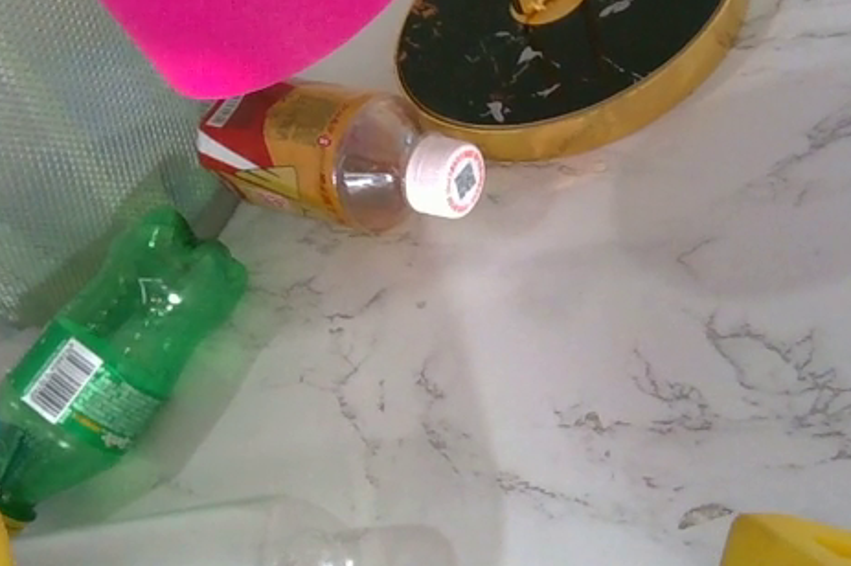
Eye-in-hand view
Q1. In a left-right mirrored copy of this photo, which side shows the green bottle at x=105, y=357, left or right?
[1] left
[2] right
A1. 2

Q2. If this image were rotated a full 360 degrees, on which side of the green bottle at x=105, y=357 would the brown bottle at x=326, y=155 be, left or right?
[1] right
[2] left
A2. 1

